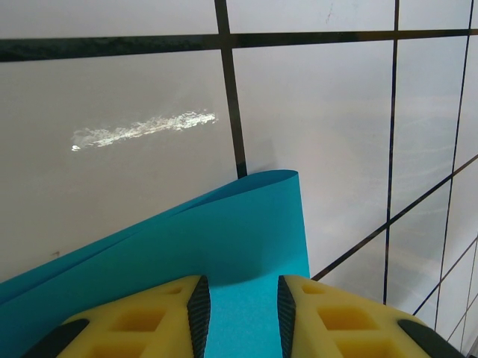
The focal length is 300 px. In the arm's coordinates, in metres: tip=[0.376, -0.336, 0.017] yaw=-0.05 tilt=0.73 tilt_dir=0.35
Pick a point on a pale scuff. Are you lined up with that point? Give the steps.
Pale scuff: at (143, 127)
Where the gripper would land, going straight down: (230, 280)
Error right in the image ~ -0.027 m
Error up in the image ~ 0.051 m
Image right, in the arm's axes = (cos(yaw), sin(yaw)) = (cos(-0.05), sin(-0.05)) = (0.999, -0.050)
Image up, in the arm's axes = (-sin(yaw), cos(yaw)) = (0.050, 0.999)
Move = error right * image right + error up * image up = -0.027 * (0.999, -0.050) + 0.051 * (0.050, 0.999) = (-0.024, 0.052) m
New position = tip + move = (0.376, -0.336) + (-0.024, 0.052) = (0.352, -0.284) m
Length of the move = sqrt((-0.024)**2 + 0.052**2) = 0.057 m
Lined up (within 0.02 m)? 0.057 >= 0.02, so no
